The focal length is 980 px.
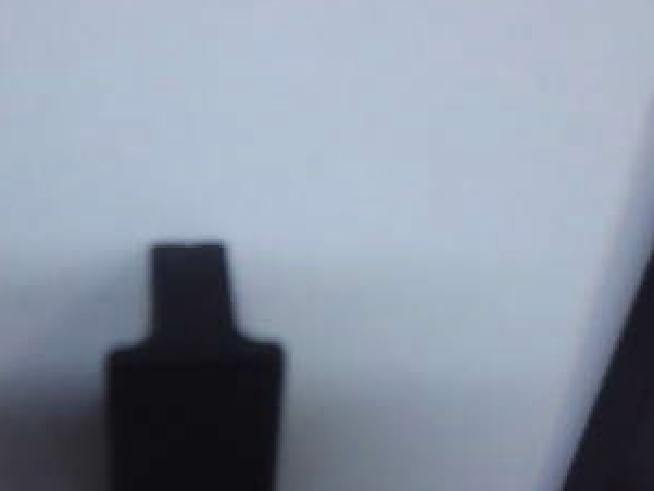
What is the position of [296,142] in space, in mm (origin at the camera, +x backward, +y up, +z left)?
(-78, 8, 2)

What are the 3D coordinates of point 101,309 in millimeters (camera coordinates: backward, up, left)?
(-87, -6, 20)

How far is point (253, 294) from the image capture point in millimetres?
88

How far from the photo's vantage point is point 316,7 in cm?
7.1

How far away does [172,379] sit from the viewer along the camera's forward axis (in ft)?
0.212

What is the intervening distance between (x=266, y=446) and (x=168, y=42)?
0.098 ft

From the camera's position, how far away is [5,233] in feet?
0.263

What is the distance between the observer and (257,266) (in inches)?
3.38

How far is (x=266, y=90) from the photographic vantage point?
2.93 inches

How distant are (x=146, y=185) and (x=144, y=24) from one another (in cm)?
1.4

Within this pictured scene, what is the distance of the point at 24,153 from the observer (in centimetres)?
7.6

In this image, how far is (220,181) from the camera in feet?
0.261

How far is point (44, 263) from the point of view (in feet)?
0.271

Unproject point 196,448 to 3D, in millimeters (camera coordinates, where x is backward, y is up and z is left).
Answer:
(-68, -14, 9)
